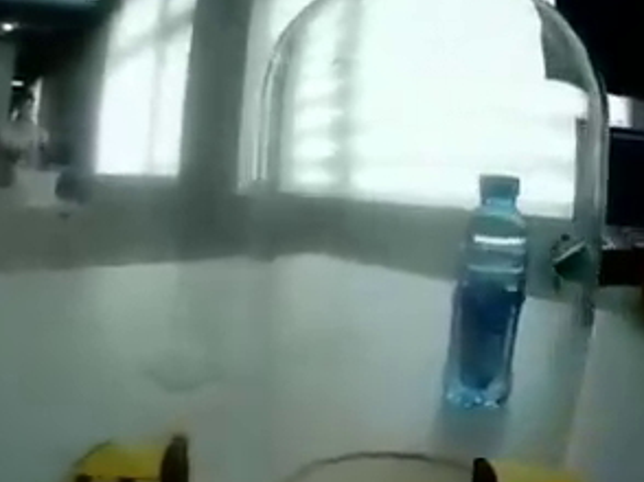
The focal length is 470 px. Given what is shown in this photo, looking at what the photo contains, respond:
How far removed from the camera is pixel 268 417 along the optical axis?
37.2 cm

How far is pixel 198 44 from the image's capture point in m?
2.626

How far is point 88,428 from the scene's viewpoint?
314mm

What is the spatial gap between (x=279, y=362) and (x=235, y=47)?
2.282 m

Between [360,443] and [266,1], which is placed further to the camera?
[266,1]

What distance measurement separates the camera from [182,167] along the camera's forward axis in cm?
271.5

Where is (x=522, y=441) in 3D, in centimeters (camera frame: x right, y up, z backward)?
(16.3, -16.4, -32.9)

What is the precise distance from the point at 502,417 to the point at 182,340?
0.384 meters

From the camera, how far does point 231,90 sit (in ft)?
7.922

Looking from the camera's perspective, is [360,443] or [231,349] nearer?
[360,443]

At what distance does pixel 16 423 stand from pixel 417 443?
32.5 centimetres

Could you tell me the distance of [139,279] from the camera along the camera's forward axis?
35.35 inches

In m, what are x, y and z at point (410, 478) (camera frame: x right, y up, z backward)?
(0.055, -0.150, -0.262)

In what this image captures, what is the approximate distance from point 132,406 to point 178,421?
0.050 metres

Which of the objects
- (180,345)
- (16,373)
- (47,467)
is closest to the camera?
(47,467)

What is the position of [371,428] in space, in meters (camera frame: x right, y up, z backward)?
(0.040, -0.154, -0.360)

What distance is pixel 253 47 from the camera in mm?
2295

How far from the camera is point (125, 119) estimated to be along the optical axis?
3225mm

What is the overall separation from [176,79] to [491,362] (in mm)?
2872

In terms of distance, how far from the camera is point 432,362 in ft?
1.726

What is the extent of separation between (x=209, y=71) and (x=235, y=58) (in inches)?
9.39

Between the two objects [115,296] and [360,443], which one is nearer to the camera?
[360,443]

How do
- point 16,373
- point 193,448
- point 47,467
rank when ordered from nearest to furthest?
point 47,467 < point 193,448 < point 16,373
